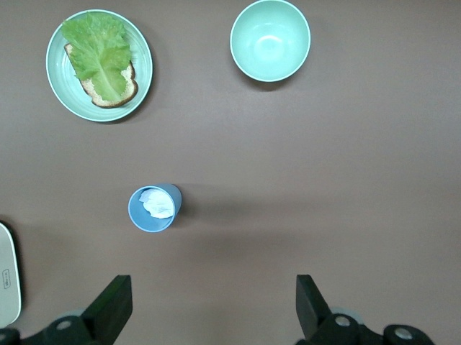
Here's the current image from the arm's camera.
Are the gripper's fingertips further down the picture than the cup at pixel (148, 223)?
Yes

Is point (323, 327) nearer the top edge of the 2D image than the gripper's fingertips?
No

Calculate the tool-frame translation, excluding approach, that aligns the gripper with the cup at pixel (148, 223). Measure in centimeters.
Left: 14.1 cm and down: 5.2 cm

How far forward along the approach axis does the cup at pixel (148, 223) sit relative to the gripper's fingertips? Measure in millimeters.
About 329 mm

